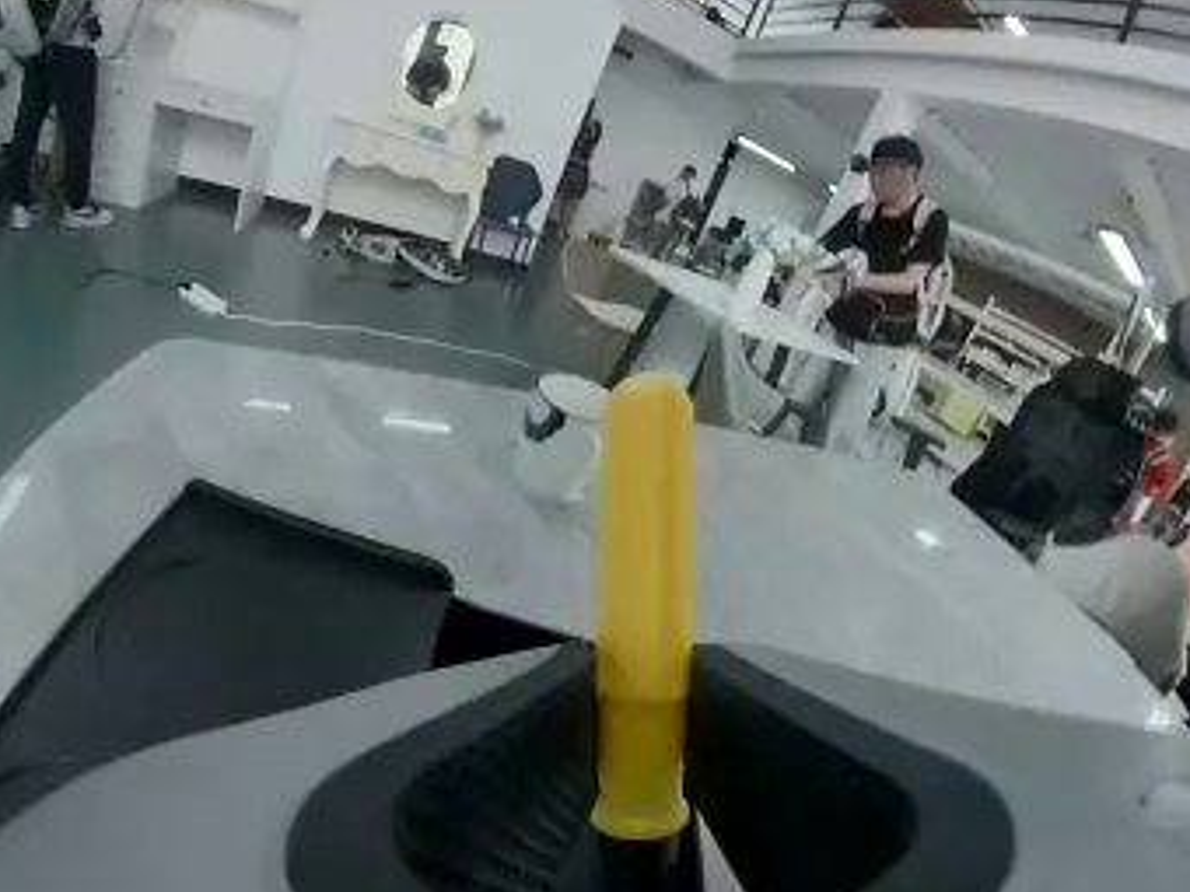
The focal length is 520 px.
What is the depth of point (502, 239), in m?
3.638
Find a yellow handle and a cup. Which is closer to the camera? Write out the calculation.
Yellow handle: at (645, 641), depth ≈ 9.8 cm
Cup: at (558, 442), depth ≈ 40.5 cm
Comparison: 9.8 < 40.5
Closer: yellow handle
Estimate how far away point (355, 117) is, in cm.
281.8
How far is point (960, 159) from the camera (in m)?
4.149
